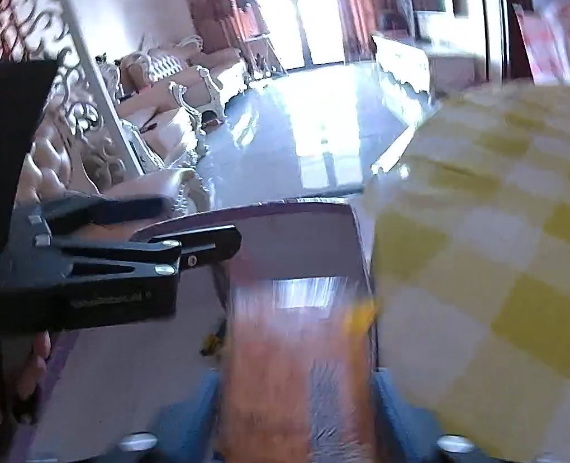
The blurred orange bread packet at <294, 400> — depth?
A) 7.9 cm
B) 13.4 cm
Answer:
A
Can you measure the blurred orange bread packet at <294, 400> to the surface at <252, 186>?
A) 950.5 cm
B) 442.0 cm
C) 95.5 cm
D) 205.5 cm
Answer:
D
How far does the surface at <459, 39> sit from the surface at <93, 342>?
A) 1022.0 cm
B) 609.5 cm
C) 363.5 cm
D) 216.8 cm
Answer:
C
